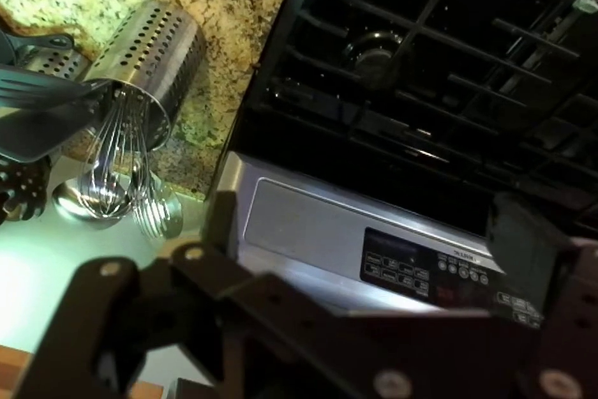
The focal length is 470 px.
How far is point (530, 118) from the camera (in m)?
0.673
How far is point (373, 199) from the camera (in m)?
0.712
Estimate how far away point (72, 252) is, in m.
0.645
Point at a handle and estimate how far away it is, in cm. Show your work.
Location: (60, 40)
Endpoints: (9, 42), (74, 42)
Apparent size = 74 - 9 = 65 px
Real size ≈ 9.9 cm
Depth = focal length * real size / apparent size = 470 * 9.9 / 65 = 71.6 cm
